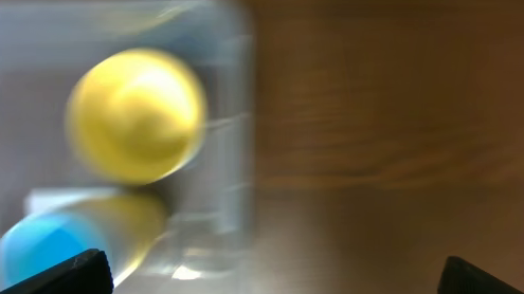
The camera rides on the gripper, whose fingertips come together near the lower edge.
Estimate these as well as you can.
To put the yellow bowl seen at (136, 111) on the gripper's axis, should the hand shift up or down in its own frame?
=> down
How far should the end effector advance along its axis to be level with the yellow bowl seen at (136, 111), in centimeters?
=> 27.9
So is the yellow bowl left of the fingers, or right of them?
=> left
